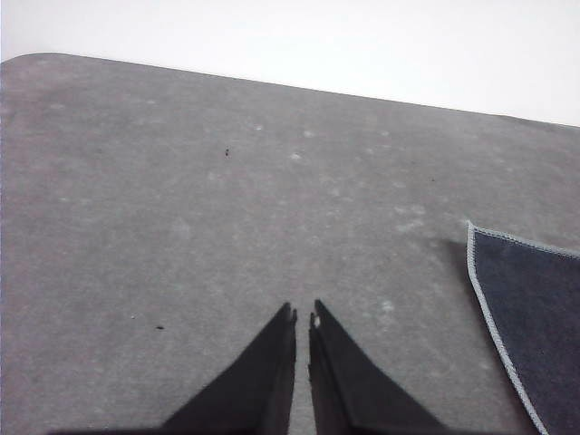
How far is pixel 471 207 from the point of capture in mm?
441

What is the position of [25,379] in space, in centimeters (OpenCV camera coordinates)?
(-14.1, 8.3, 21.1)

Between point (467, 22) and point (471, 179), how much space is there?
0.327m

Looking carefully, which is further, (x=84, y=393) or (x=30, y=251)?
(x=30, y=251)

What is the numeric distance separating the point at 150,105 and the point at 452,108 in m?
0.518

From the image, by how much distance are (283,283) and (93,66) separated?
0.548m

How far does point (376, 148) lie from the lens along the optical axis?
54.4 centimetres

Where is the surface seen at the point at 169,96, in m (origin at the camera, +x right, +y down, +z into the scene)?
(-0.188, -0.170, 0.585)

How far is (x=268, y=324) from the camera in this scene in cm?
10.9

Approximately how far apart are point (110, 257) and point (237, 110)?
0.343m

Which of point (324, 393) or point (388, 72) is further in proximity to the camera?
point (388, 72)

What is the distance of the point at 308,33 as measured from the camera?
2.229 feet

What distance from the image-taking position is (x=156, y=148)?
44.7 centimetres

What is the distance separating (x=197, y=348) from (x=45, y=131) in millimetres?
334

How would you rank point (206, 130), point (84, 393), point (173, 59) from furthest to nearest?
point (173, 59) → point (206, 130) → point (84, 393)

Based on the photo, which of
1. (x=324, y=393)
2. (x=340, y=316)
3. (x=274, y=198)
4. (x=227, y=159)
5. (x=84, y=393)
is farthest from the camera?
(x=227, y=159)

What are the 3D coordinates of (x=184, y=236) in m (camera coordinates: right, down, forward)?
(-0.093, 0.016, 0.328)

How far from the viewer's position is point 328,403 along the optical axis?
0.085m

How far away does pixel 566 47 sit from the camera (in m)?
0.696

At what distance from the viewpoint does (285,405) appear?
97mm

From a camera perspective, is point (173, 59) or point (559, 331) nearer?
point (559, 331)

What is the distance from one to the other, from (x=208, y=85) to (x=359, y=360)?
63.1 cm

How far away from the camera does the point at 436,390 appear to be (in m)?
0.243
